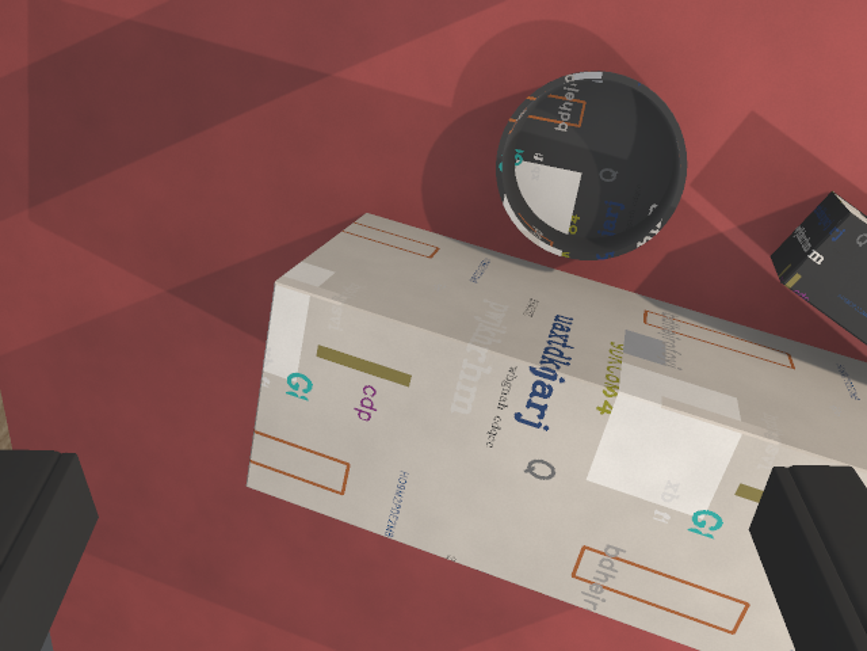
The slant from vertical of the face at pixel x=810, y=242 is 1 degree.
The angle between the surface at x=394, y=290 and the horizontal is 90 degrees.
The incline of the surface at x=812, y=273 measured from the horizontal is 0 degrees.
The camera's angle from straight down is 27 degrees.
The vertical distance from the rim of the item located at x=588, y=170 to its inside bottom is 0.7 inches.
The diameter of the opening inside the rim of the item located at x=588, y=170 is 2.9 inches.
